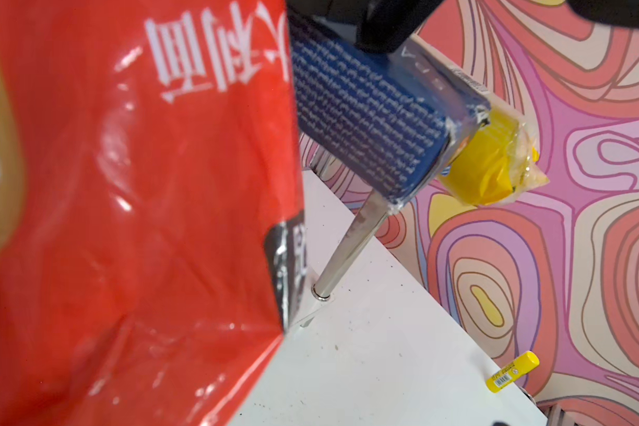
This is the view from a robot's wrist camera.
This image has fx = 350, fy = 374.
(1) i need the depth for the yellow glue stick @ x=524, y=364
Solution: Close to 58.5 cm.
